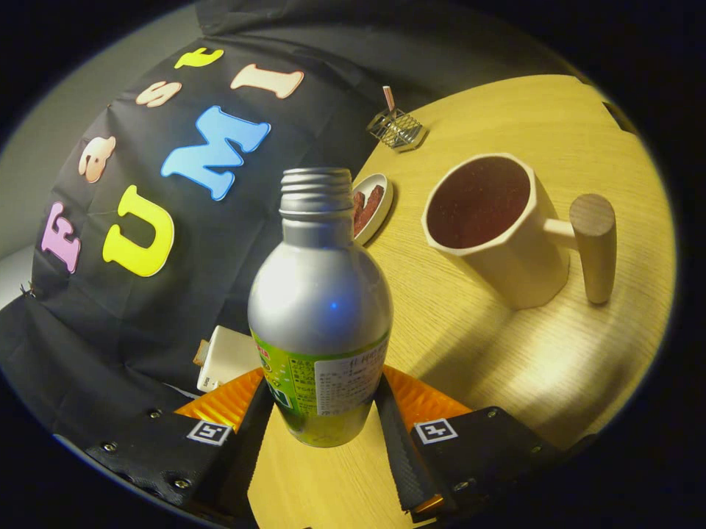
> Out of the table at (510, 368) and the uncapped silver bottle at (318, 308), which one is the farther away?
the table
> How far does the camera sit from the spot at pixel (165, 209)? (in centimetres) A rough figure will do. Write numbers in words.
fifty-eight centimetres
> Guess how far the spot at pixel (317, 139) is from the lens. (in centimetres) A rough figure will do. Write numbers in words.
seventy-two centimetres
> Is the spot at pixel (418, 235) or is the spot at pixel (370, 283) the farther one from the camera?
the spot at pixel (418, 235)
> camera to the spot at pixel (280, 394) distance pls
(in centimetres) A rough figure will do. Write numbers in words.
ten centimetres
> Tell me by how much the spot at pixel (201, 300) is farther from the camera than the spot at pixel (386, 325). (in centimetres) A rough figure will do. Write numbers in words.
fifty-eight centimetres
